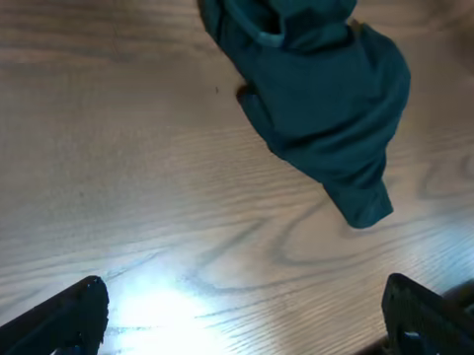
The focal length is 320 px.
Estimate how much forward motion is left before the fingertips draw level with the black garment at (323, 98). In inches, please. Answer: Roughly 10.1in.
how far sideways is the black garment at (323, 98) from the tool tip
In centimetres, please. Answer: Approximately 8.5cm right.
